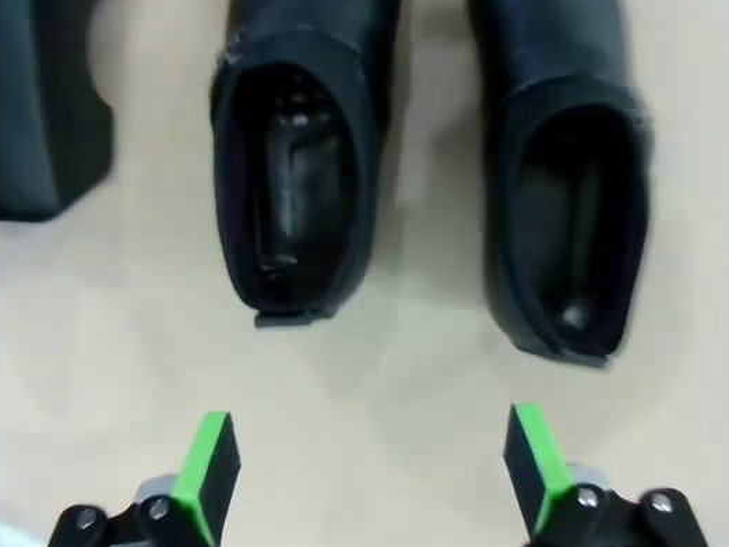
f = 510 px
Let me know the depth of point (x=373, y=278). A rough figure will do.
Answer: 0.30 meters
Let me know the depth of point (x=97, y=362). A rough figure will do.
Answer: 0.33 meters
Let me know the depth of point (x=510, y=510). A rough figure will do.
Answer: 0.35 meters
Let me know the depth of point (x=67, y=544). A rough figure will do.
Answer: 0.08 meters
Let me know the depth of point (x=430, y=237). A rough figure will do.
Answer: 0.29 meters
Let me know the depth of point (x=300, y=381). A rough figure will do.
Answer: 0.32 meters
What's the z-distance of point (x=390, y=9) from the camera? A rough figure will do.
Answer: 0.21 meters
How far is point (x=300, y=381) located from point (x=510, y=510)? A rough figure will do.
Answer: 0.19 meters
